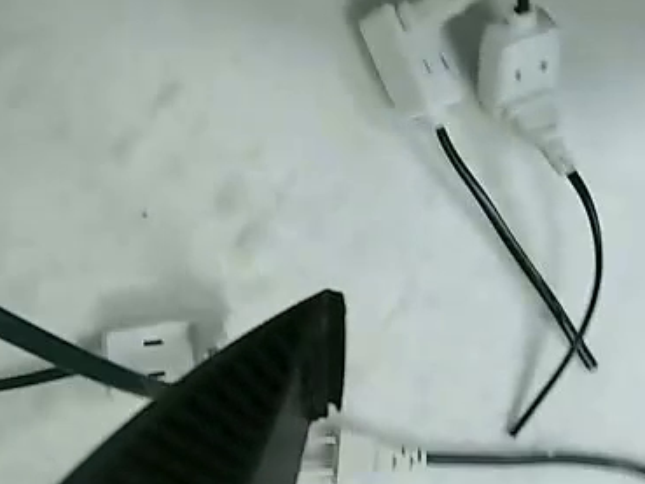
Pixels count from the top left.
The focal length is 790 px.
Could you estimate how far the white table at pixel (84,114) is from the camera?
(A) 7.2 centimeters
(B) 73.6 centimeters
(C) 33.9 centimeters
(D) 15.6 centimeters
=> C
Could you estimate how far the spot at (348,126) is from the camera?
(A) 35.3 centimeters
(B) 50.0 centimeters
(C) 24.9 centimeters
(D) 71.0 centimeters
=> A
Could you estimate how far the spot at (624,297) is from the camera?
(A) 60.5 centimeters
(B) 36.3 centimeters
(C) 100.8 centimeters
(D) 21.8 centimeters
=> B
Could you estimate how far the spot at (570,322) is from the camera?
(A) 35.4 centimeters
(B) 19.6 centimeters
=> A
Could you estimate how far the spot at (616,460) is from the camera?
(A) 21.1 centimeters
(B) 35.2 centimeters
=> B
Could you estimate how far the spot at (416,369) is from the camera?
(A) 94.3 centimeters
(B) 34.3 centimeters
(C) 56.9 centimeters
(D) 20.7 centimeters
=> B
